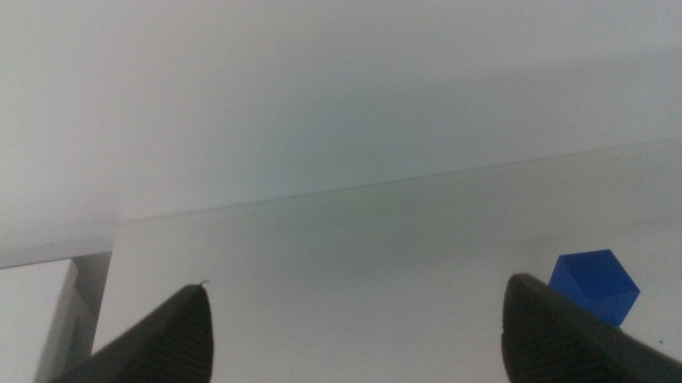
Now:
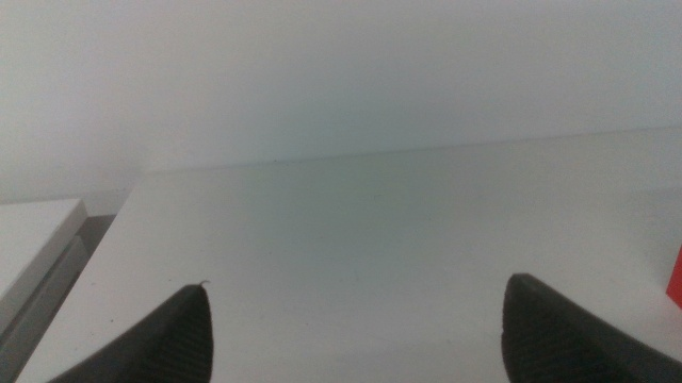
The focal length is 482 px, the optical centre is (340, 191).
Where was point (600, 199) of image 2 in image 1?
[502, 245]
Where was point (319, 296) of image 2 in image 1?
[287, 362]
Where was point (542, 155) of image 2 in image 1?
[464, 191]
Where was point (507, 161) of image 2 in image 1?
[435, 198]
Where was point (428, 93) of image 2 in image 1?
[369, 144]
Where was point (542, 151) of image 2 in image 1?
[465, 185]
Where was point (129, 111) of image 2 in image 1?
[106, 179]
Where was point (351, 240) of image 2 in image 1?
[309, 300]
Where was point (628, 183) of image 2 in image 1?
[526, 225]
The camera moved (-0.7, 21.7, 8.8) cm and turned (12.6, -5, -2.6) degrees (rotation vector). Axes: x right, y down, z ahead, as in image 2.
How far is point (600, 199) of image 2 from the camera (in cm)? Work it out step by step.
Match in image 1: (502, 245)
Lens distortion: small
With the camera's turn undone = (502, 245) rotated by (-12.6, 5, 2.6) degrees = (555, 370)
Parallax in y = 370 - 199 = 171 px
Pixels from centre = 370 - 191 = 179 px
Depth = (focal length · move down - pixels from centre · move ahead) / parallax = (482 · 21.7 - 179 · 8.8) / 171 = (10459.4 - 1575.2) / 171 = 8884.2 / 171 = 52.0 cm
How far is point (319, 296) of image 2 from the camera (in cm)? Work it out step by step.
Match in image 1: (287, 362)
Lens distortion: small
With the camera's turn undone = (287, 362) rotated by (-12.6, 5, 2.6) degrees = (315, 490)
Parallax in y = 490 - 296 = 194 px
Pixels from centre = 490 - 191 = 299 px
Depth = (focal length · move down - pixels from centre · move ahead) / parallax = (482 · 21.7 - 299 · 8.8) / 194 = (10459.4 - 2631.2) / 194 = 7828.2 / 194 = 40.4 cm
